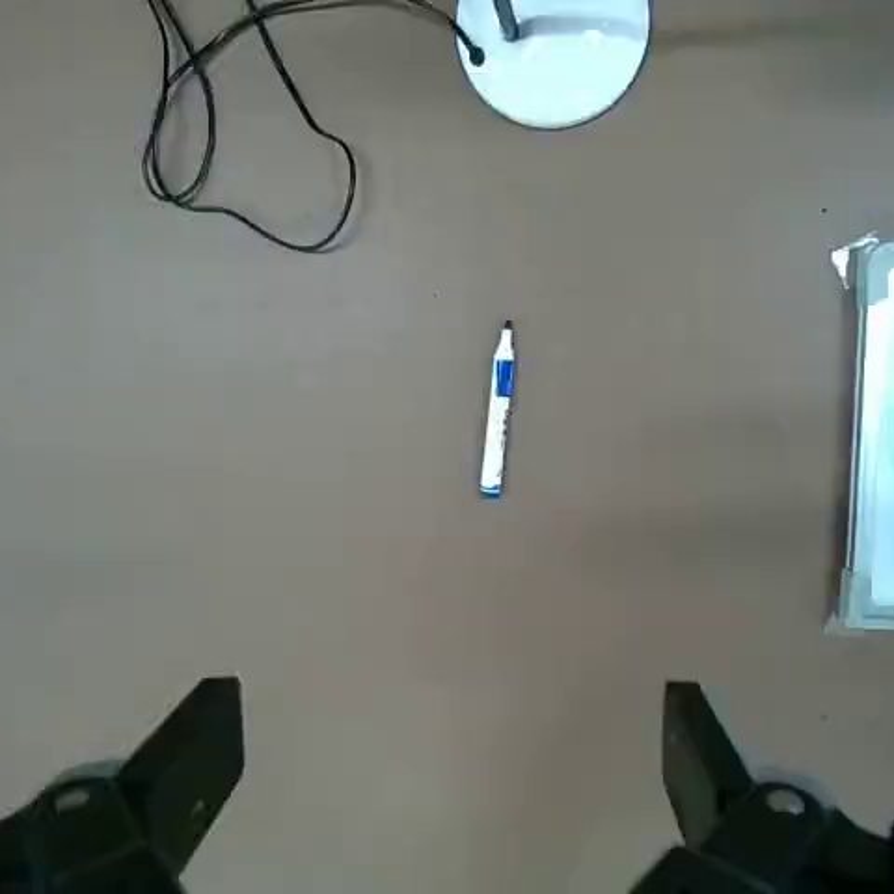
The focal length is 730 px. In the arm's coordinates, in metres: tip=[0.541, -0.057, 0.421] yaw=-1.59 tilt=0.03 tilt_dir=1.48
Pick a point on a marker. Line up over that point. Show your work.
Marker: pixel (505, 358)
Where the gripper would land: (508, 455)
Error right in the image ~ -0.001 m
Error up in the image ~ 0.076 m
Image right, in the arm's axes = (cos(yaw), sin(yaw)) = (cos(-1.59), sin(-1.59)) = (-0.019, -1.000)
Image up, in the arm's axes = (-sin(yaw), cos(yaw)) = (1.000, -0.019)
Move = error right * image right + error up * image up = -0.001 * (-0.019, -1.000) + 0.076 * (1.000, -0.019) = (0.076, 0.000) m
New position = tip + move = (0.541, -0.057) + (0.076, 0.000) = (0.617, -0.057) m
Length of the move = sqrt(0.076**2 + 0.000**2) = 0.076 m
Lined up already (within 0.02 m)? 0.076 >= 0.02, so no
